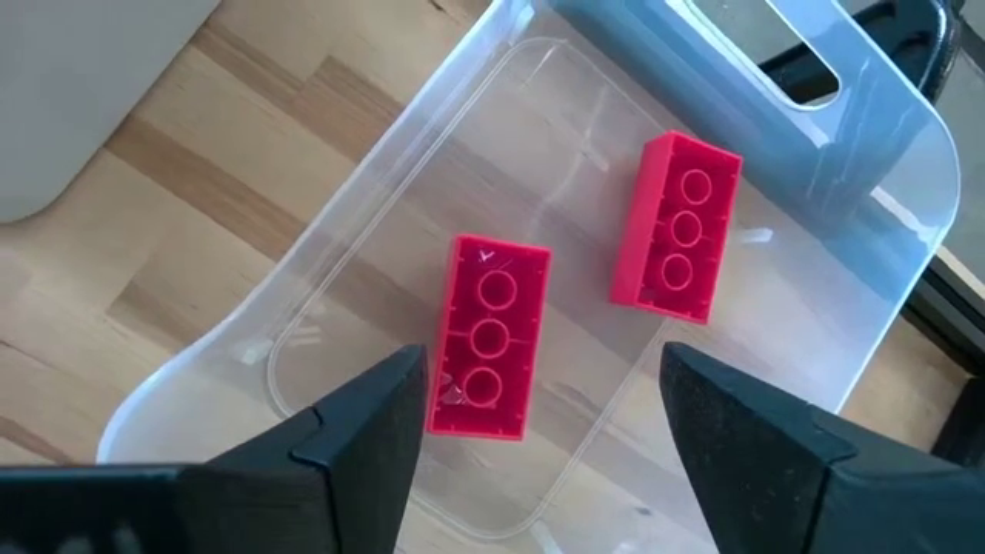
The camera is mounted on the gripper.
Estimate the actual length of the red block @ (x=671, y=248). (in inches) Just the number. 2.5
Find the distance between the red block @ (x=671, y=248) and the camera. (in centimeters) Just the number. 18.3
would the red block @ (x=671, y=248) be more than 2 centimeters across yes
